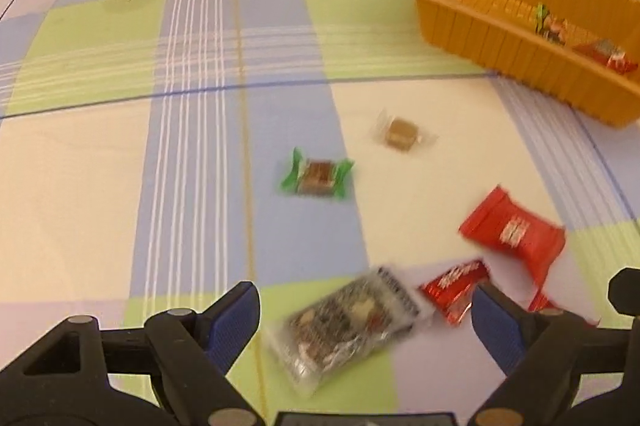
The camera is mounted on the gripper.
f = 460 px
[request] Estimate the distance from the camera to the desk near x=71, y=158.
[reply] Maybe 29.4 cm.
[request] Would a 2 cm slot accommodate the blurred silver-and-dark packet near x=347, y=327 widthwise?
[reply] No.
[request] Please compare the larger red packet near x=512, y=232 and the orange tray near x=500, y=48 and say which is nearer to the camera.
[reply] The larger red packet is closer to the camera.
[request] In this image, which is closer: the green-ended candy near x=316, y=177 or the blurred silver-and-dark packet near x=347, y=327?
[reply] It looks like the blurred silver-and-dark packet is nearer.
[request] How far is the small red wrapper near x=454, y=284 from me, looking through this camera?
[reply] Its depth is about 26.0 cm.
